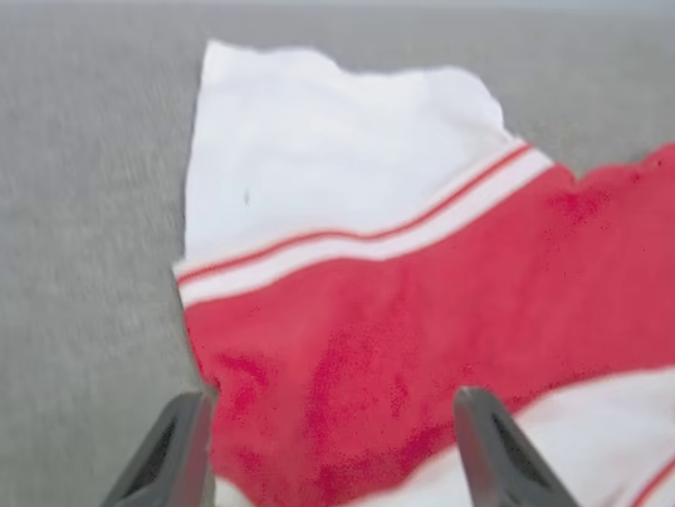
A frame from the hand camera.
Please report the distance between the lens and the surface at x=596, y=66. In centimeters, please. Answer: 41.0 centimeters
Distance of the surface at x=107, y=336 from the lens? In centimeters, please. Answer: 22.5 centimeters
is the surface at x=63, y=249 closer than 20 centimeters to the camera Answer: No
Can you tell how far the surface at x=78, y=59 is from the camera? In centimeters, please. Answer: 32.1 centimeters
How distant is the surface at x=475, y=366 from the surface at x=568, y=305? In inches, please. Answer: 2.2 inches
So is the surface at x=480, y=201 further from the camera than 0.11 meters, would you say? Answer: Yes
